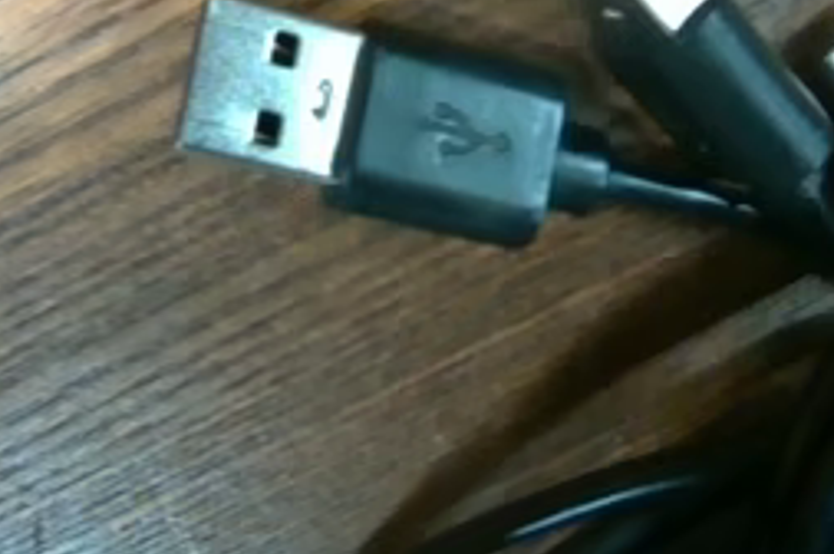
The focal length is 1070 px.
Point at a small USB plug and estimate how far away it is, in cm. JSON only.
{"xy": [423, 123], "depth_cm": 8.4}
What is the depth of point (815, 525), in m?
0.085
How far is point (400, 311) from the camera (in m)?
0.099
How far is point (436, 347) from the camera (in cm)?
10.1
